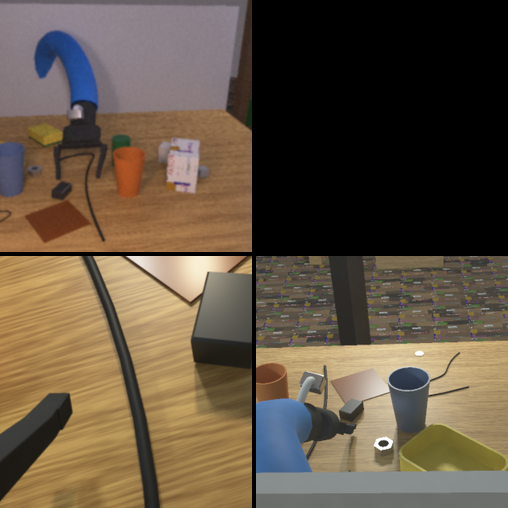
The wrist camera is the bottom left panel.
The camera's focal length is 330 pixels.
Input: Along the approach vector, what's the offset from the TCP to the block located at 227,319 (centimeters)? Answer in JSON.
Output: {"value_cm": 2.6}
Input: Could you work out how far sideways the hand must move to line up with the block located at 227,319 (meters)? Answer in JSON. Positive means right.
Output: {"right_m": 0.025}
